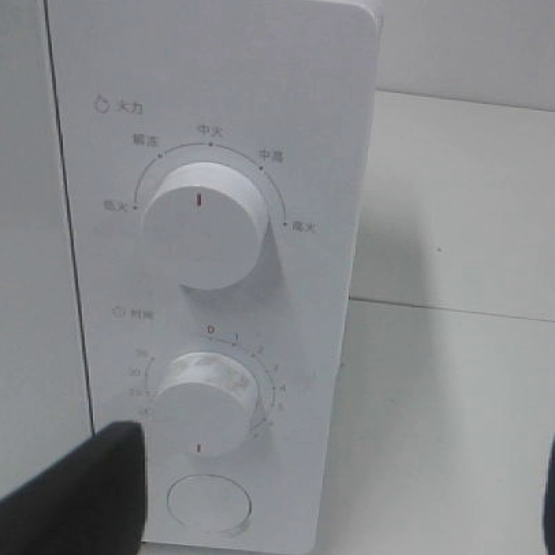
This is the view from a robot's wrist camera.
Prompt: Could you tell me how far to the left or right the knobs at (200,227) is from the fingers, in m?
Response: About 0.044 metres left.

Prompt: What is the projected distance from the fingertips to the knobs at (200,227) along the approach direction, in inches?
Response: Around 3.9 inches forward.

